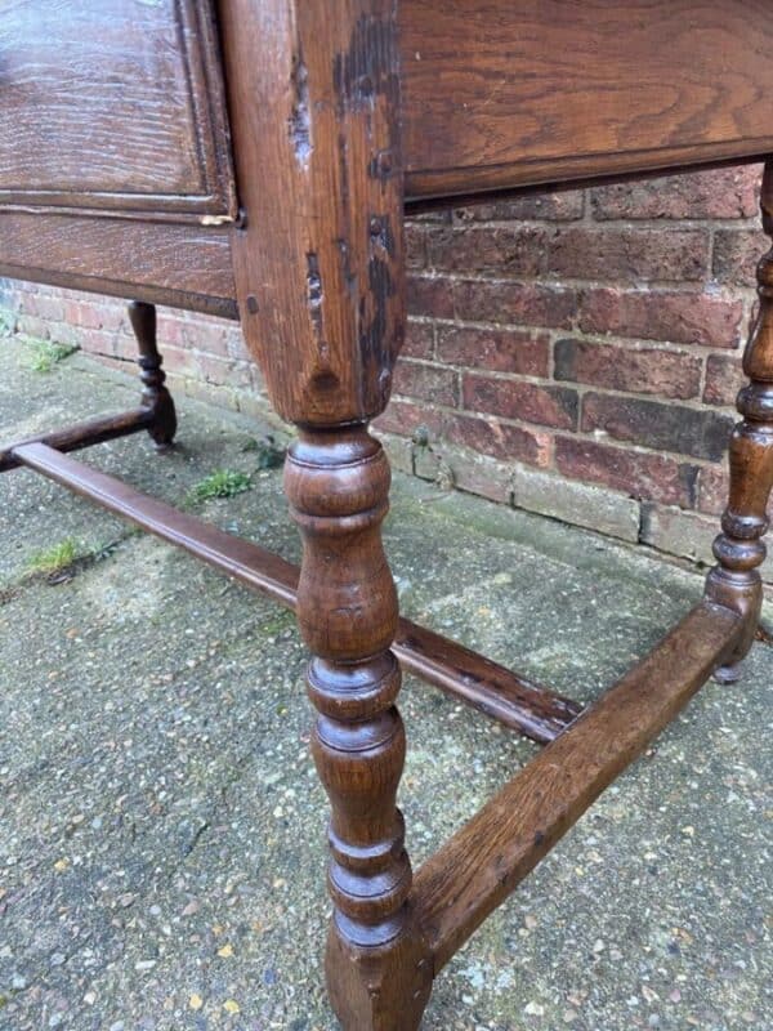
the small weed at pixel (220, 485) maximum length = 10 cm
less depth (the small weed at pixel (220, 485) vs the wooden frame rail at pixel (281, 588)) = the wooden frame rail
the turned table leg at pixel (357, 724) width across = 6 cm
